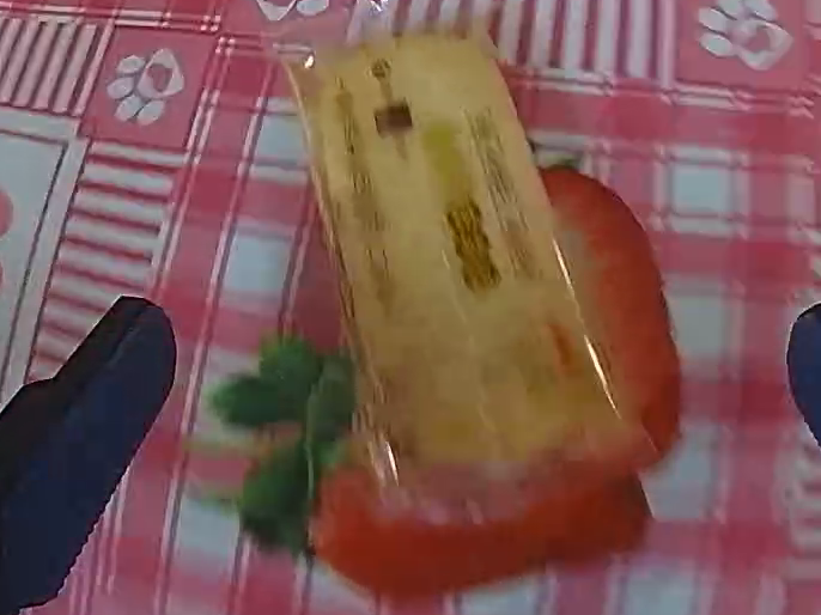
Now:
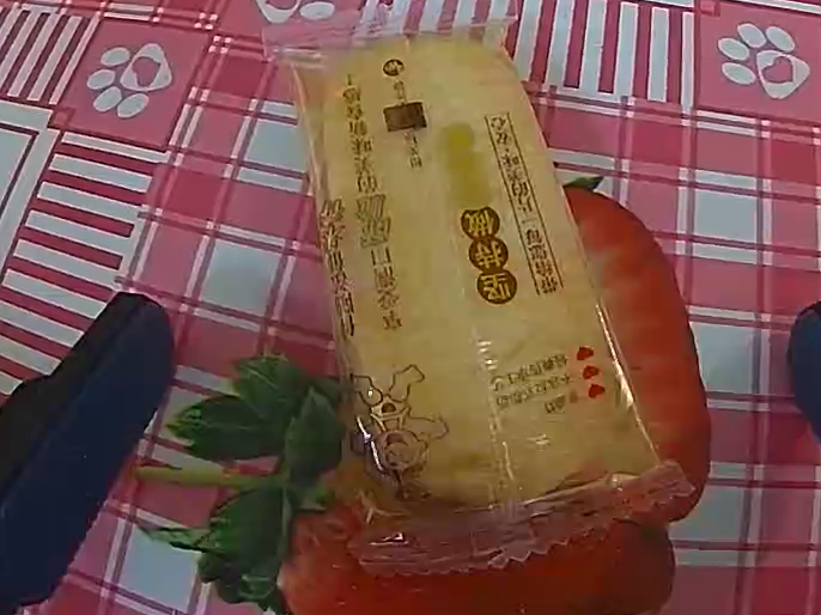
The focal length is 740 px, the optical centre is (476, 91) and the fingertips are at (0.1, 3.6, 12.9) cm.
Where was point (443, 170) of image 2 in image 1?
[428, 168]
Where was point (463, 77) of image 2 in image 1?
[446, 73]
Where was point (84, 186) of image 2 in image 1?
[114, 191]
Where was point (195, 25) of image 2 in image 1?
[201, 28]
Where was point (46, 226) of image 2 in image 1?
[83, 231]
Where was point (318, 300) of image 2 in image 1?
[329, 284]
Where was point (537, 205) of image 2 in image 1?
[517, 197]
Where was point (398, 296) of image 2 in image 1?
[391, 285]
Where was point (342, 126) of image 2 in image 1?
[337, 127]
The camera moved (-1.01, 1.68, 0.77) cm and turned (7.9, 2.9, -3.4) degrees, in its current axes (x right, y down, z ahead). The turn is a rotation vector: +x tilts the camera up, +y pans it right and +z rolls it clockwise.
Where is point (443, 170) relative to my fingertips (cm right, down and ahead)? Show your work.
Same point in image 1: (428, 168)
Lens distortion: small
Corrected for the turn = (428, 168) rotated by (-7.9, -2.9, 3.4) degrees = (381, 270)
Disparity in y = 270 - 170 = 100 px
Pixels from centre = 270 - 91 = 179 px
Depth = (focal length * move down - pixels from centre * move ahead) / disparity = (740 * 1.68 - 179 * 0.77) / 100 = (1243.2 - 137.83) / 100 = 1105.37 / 100 = 11.1 cm
Right of the camera = (x - centre x) * depth / focal length = (443 - 476) * 11.1 / 740 = -0.5 cm
Down from the camera = (y - centre y) * depth / focal length = (170 - 91) * 11.1 / 740 = 1.2 cm
Offset = (right, down, depth) - fingertips = (-0.5, 1.2, 11.1) - (0.1, 3.6, 12.9) = (-0.6, -2.4, -1.8) cm
Between the fingers? no
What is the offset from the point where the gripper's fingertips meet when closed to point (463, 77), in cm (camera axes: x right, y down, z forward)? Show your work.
Same point in image 1: (446, 73)
Lens distortion: small
Corrected for the turn = (446, 73) rotated by (-7.9, -2.9, 3.4) degrees = (406, 173)
Disparity in y = 173 - 77 = 96 px
Pixels from centre = 173 - 91 = 82 px
Depth = (focal length * move down - pixels from centre * move ahead) / disparity = (740 * 1.68 - 82 * 0.77) / 96 = (1243.2 - 63.14) / 96 = 1180.06 / 96 = 12.3 cm
Right of the camera = (x - centre x) * depth / focal length = (463 - 476) * 12.3 / 740 = -0.2 cm
Down from the camera = (y - centre y) * depth / focal length = (77 - 91) * 12.3 / 740 = -0.2 cm
Offset = (right, down, depth) - fingertips = (-0.2, -0.2, 12.3) - (0.1, 3.6, 12.9) = (-0.3, -3.8, -0.6) cm
Between the fingers? no
